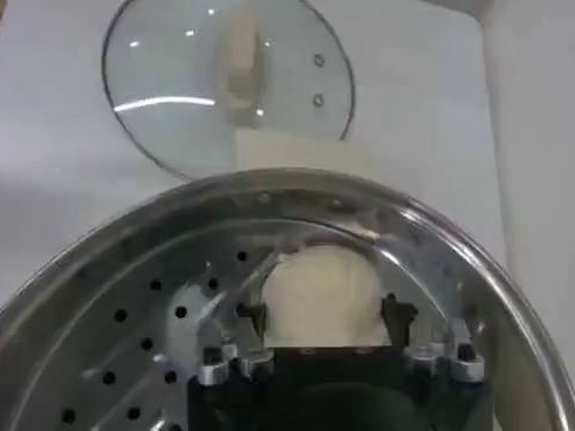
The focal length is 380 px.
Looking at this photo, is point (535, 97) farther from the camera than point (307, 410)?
yes
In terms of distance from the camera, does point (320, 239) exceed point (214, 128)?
no
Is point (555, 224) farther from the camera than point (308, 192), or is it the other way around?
My answer is point (555, 224).
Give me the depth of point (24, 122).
15.4 in, roughly.
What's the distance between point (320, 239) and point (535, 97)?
The distance is about 16.2 in.
